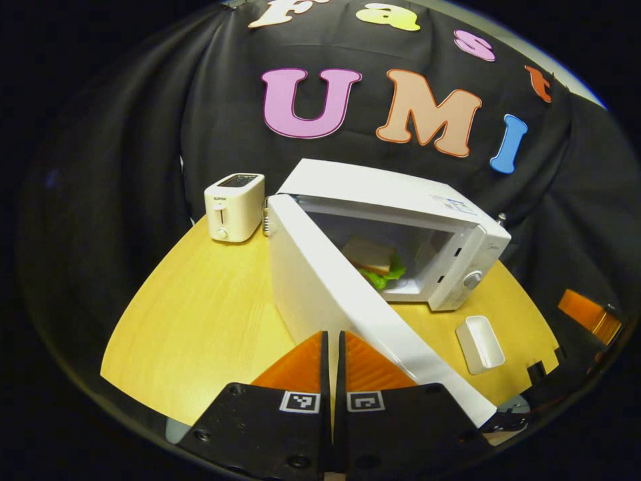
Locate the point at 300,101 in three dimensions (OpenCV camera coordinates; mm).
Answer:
(-74, -502, 546)

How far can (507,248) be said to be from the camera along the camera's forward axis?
0.753m

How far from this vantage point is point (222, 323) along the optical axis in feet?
1.131

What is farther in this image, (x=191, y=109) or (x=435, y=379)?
(x=191, y=109)

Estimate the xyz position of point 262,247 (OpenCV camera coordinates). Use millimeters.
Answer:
(-160, 21, 570)

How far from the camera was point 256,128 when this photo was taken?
612 millimetres

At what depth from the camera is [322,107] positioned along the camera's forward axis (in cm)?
55.0

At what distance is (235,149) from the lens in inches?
25.50

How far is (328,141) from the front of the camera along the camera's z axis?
2.054ft

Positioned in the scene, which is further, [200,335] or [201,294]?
[201,294]

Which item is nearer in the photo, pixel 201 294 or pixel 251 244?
pixel 201 294

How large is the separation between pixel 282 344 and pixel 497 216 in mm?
937

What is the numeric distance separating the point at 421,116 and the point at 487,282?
2.058ft

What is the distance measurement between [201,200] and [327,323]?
2.559ft

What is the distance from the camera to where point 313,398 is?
6.3 cm

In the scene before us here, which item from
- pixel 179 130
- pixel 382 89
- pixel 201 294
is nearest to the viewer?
pixel 201 294

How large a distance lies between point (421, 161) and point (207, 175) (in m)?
0.761

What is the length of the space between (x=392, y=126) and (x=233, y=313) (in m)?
0.711

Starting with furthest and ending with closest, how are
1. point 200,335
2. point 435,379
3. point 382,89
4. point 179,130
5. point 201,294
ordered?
point 179,130 → point 382,89 → point 201,294 → point 200,335 → point 435,379

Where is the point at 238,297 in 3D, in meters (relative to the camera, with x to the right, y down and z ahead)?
(-0.171, 0.133, 0.407)

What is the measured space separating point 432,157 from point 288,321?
69.4 centimetres

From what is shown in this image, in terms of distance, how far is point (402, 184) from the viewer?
0.399m

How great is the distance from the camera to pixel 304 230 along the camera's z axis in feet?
0.723
